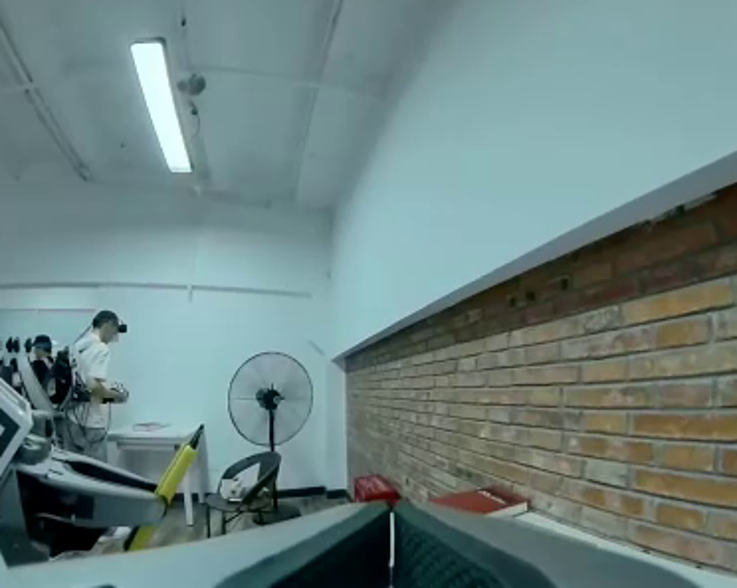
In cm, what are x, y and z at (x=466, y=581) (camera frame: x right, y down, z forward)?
(2.5, 7.6, 5.5)

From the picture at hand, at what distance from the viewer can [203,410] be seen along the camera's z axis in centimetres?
249.0

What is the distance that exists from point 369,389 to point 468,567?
81.95 inches

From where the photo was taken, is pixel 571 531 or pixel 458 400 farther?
pixel 458 400

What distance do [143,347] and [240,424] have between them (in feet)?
4.47

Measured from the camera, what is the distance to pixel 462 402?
101.0cm

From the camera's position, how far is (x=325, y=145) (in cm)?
249.6

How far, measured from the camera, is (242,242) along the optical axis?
3.07 meters

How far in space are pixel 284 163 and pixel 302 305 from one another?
139.2 cm

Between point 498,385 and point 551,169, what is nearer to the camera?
point 551,169

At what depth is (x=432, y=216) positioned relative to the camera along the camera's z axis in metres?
1.12

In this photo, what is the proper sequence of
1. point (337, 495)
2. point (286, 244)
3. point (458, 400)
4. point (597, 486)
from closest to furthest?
point (597, 486)
point (458, 400)
point (337, 495)
point (286, 244)

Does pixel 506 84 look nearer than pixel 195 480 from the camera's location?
Yes

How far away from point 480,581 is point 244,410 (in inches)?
95.68

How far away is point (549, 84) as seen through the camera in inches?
23.41

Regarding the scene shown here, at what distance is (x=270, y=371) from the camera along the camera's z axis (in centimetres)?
228.8

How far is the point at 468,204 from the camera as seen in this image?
2.927 feet

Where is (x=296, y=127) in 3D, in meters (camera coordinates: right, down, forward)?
(-0.606, -1.382, 2.377)

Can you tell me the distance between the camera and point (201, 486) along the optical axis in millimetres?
2233

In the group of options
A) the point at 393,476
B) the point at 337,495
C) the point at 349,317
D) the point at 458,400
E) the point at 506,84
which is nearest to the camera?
the point at 506,84

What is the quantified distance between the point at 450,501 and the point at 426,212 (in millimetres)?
1022

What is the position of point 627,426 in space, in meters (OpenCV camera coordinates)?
(0.527, 0.255, 0.440)

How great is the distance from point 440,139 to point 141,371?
306.8 centimetres
